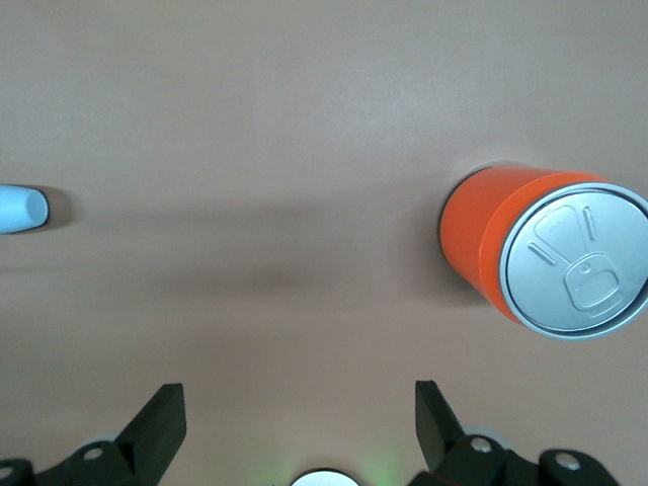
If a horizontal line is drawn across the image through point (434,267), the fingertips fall below it.
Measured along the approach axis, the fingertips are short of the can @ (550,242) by 23 cm.
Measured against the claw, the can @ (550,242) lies right.
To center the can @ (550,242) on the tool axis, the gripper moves 23 cm right and 4 cm up.
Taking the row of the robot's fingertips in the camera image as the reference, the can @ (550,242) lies above it.
